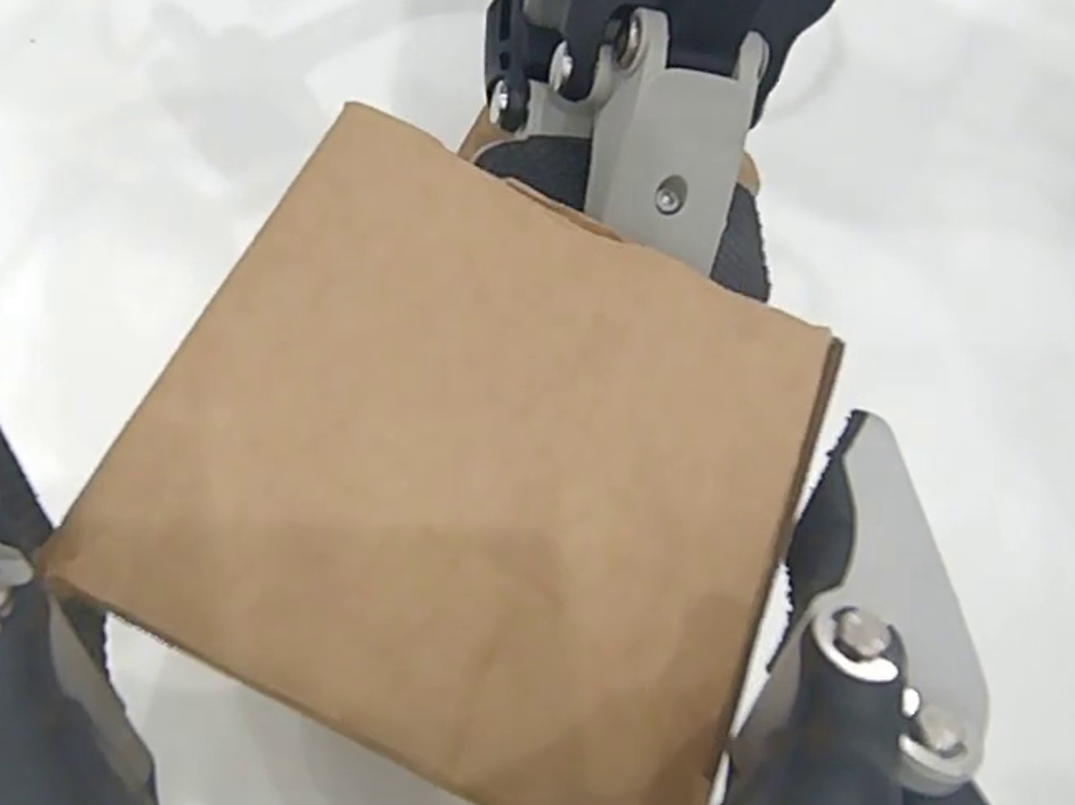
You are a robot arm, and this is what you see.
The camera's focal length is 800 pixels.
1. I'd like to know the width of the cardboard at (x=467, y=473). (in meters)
Close to 0.081 m.
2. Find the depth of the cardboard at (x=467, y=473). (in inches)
Roughly 4.0 in from the viewpoint.
